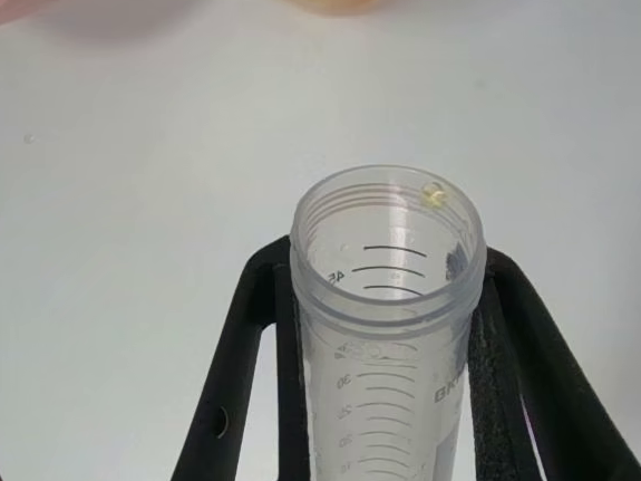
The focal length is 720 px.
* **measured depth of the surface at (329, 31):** 295 millimeters.
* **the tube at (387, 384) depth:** 116 millimeters.
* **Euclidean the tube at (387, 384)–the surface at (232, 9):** 230 millimeters.
